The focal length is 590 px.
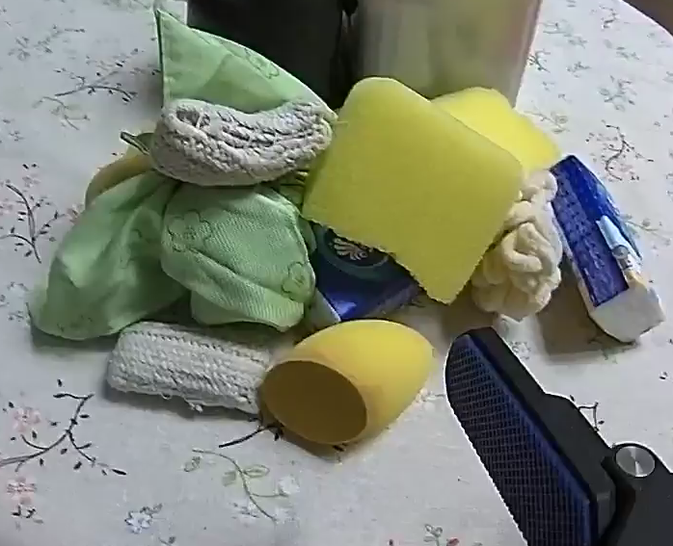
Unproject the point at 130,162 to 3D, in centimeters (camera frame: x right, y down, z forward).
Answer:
(-7.8, -4.2, 21.5)

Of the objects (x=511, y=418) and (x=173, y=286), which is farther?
(x=173, y=286)

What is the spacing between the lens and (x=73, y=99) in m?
0.29

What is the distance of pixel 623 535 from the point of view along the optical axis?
65mm

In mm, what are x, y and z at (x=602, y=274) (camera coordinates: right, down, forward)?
(106, 5, 221)

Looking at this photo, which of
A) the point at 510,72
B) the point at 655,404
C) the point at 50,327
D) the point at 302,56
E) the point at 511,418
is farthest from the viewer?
the point at 510,72

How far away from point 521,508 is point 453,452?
4.82 inches

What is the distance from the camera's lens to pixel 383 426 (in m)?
0.20

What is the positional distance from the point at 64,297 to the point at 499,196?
0.15m

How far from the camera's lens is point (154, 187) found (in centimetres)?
18.2

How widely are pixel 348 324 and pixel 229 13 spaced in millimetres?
155

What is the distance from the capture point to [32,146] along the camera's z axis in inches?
10.27

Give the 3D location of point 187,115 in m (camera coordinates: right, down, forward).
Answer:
(-0.042, -0.045, 0.161)

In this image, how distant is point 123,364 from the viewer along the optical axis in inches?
7.44

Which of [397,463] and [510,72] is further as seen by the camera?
[510,72]

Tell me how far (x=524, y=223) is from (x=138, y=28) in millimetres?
268

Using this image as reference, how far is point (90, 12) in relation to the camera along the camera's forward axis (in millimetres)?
341

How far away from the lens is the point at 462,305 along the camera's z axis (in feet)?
0.81

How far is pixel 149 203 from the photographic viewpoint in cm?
17.8

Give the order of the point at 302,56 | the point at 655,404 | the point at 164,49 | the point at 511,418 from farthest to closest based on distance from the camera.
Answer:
1. the point at 302,56
2. the point at 655,404
3. the point at 164,49
4. the point at 511,418

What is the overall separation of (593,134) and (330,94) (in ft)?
0.56

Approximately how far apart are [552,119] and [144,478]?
0.30 meters

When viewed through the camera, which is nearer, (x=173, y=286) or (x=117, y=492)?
(x=117, y=492)
